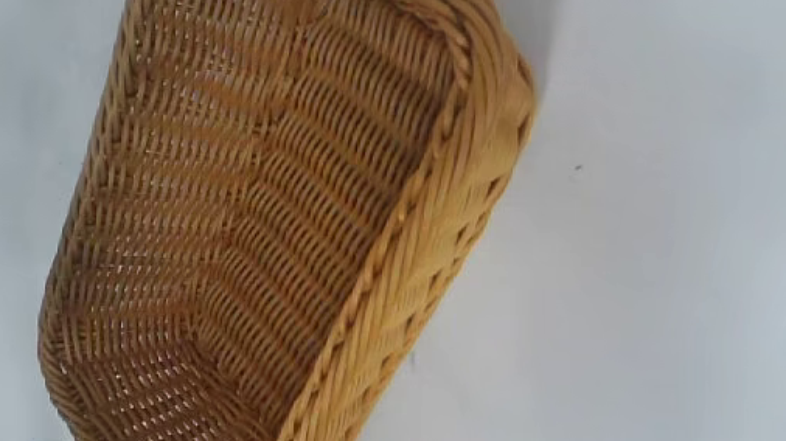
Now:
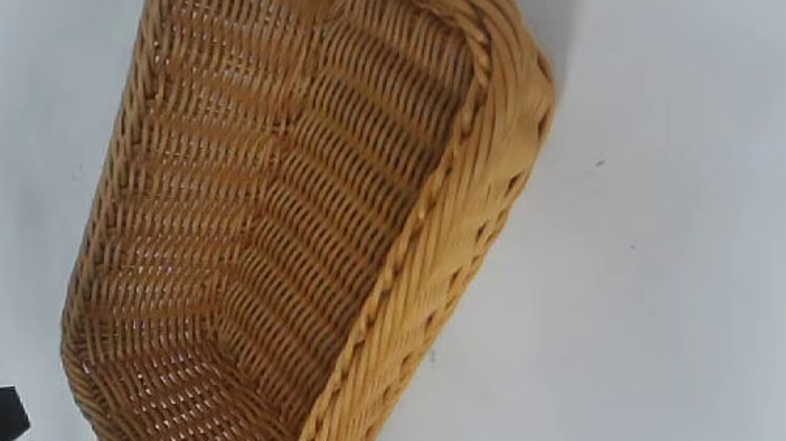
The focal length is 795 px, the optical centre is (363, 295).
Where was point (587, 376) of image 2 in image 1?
[565, 379]
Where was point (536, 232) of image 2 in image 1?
[516, 235]
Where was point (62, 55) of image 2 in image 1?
[43, 52]
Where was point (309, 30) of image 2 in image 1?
[292, 31]
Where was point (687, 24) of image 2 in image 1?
[666, 30]
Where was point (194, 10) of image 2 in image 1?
[177, 8]
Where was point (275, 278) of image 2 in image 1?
[256, 279]
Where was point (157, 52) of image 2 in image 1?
[139, 50]
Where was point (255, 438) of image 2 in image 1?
[234, 439]
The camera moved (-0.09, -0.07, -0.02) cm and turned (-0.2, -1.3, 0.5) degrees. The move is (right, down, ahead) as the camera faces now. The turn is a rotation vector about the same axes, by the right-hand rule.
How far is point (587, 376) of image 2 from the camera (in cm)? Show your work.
In image 1: (565, 379)
Lens distortion: small
With the camera's turn undone = (565, 379) rotated by (0.2, 1.3, -0.5) degrees = (585, 375)
Parallax in x = 585 - 587 = -2 px, too small to triangulate
Depth ≈ 31.0 cm
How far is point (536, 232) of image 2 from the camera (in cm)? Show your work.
In image 1: (516, 235)
Lens distortion: small
With the camera's turn undone = (516, 235) rotated by (0.2, 1.3, -0.5) degrees = (534, 231)
Parallax in x = 534 - 536 = -2 px, too small to triangulate
Depth ≈ 32.3 cm
